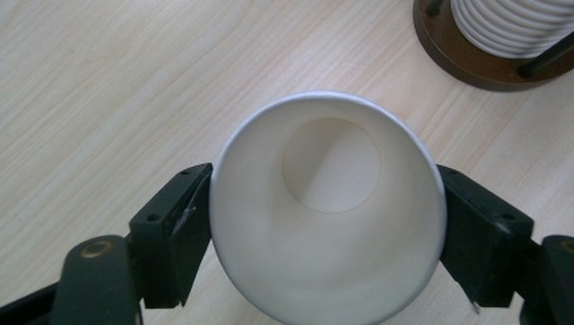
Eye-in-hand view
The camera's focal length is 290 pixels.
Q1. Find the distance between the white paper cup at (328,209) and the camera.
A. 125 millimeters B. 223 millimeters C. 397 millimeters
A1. A

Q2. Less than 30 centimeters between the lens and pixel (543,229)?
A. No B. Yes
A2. B

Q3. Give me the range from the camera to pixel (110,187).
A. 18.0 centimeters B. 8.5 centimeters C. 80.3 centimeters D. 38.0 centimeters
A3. A

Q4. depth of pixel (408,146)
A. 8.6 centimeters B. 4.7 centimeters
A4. A

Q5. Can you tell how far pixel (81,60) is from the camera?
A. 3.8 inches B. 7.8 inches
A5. B

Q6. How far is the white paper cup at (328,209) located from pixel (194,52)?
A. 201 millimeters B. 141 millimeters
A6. B

